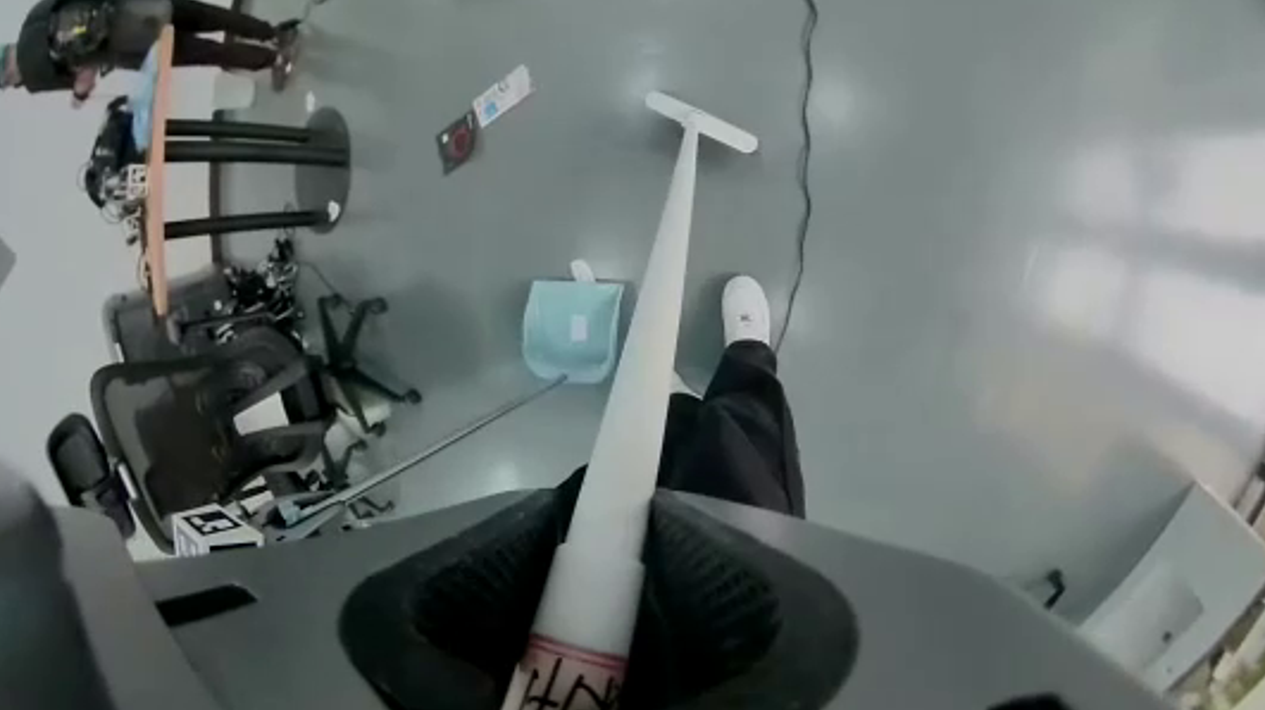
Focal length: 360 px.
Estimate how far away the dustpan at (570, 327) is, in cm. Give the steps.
Actual size ≈ 32.7 cm
Edges: (566, 379), (576, 260)
Size in the image = sqrt((576 - 566)^2 + (379 - 260)^2) = 119 px
Depth = focal length * actual size / size in the image = 360 * 32.7 / 119 = 98.9 cm
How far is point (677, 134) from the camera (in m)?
0.793
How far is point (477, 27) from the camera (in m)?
0.936
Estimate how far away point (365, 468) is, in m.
1.730
